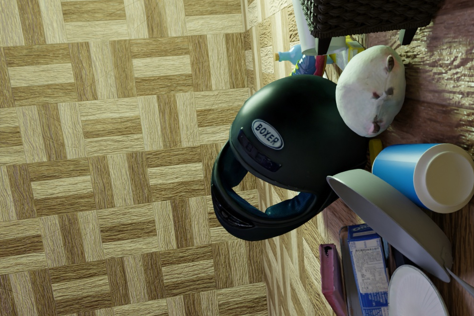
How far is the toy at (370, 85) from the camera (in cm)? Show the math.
Endpoints: (371, 46), (371, 137)
Real size ≈ 14.1 cm
Size in pixels = 137 − 46 = 91 px
Focal length ≈ 430 px
Depth = focal length × real size / size in pixels = 430 × 14.1 / 91 = 66.6 cm
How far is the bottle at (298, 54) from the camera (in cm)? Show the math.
Endpoints: (275, 59), (330, 57)
Real size ≈ 12.3 cm
Size in pixels = √((330 − 275)² + (59 − 57)²) = 55 px
Depth = focal length × real size / size in pixels = 430 × 12.3 / 55 = 96.2 cm
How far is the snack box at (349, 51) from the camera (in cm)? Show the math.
Endpoints: (357, 41), (336, 63)
Real size ≈ 6.1 cm
Size in pixels = √((357 − 336)² + (63 − 41)²) = 30 px
Depth = focal length × real size / size in pixels = 430 × 6.1 / 30 = 87.4 cm
